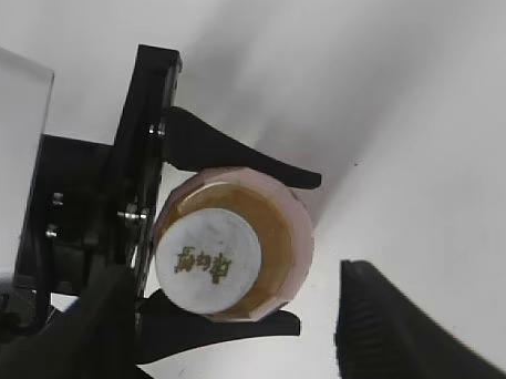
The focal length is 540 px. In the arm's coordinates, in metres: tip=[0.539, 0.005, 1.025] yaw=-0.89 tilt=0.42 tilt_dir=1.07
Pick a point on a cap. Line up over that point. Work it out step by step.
Cap: pixel (209, 260)
Going straight down, the gripper lands at: (257, 270)
Offset right in the image ≈ -0.014 m
Offset up in the image ≈ 0.002 m
Image right, in the arm's axes = (cos(yaw), sin(yaw)) = (cos(-0.89), sin(-0.89)) = (0.629, -0.777)
Image up, in the arm's axes = (-sin(yaw), cos(yaw)) = (0.777, 0.629)
Move = offset right × image right + offset up × image up = -0.014 × (0.629, -0.777) + 0.002 × (0.777, 0.629) = (-0.007, 0.012) m
New position = tip + move = (0.539, 0.005) + (-0.007, 0.012) = (0.532, 0.017) m
Length of the move = √((-0.007)² + 0.012²) = 0.014 m
Lined up before moving (within 0.02 m)? 0.014 < 0.02, so yes
